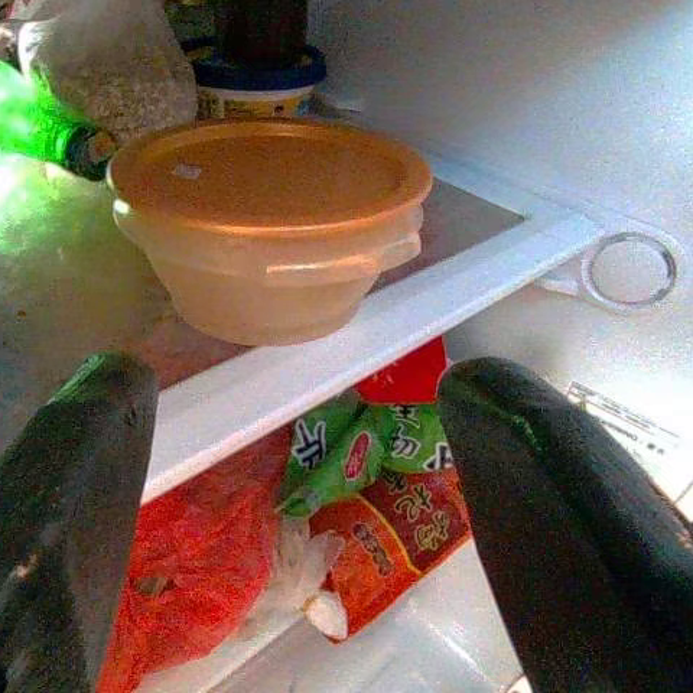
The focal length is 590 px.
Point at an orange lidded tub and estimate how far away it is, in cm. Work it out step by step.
Pixel: (272, 217)
Endpoints: (121, 232), (420, 232)
Size in pixels = 420 - 121 = 299 px
Actual size ≈ 11.5 cm
Depth = focal length · actual size / size in pixels = 590 · 11.5 / 299 = 22.7 cm
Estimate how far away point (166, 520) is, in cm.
33.6
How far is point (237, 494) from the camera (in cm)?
35.3
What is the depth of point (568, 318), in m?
0.386
